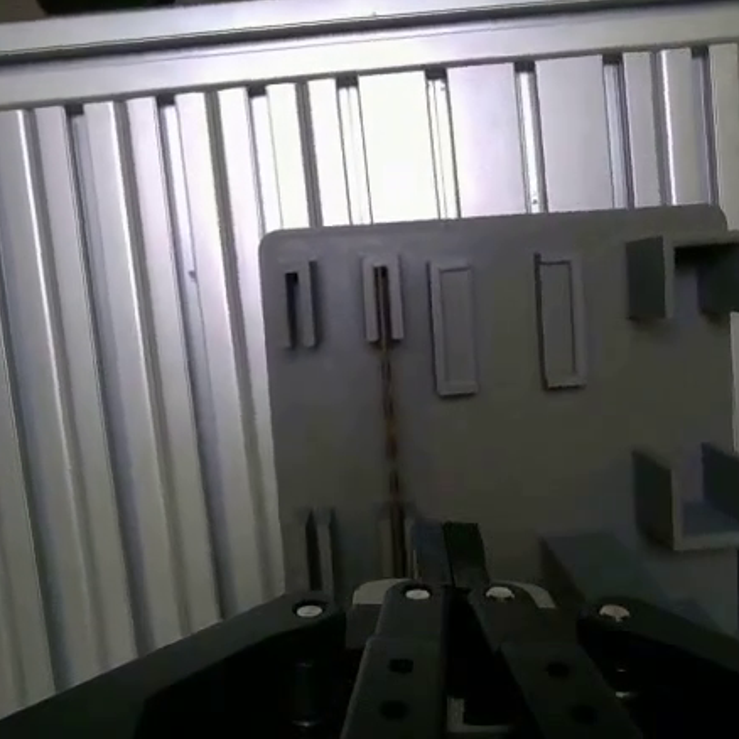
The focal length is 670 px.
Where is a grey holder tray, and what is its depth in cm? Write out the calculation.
Pixel: (560, 358)
Edges: (271, 425), (732, 418)
Apparent size = sqrt((732 - 271)**2 + (425 - 418)**2) = 461 px
Actual size ~ 20.6 cm
Distance = focal length * actual size / apparent size = 670 * 20.6 / 461 = 29.9 cm
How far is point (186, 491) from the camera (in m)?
0.301
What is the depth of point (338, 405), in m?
0.291
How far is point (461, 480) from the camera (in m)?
0.296
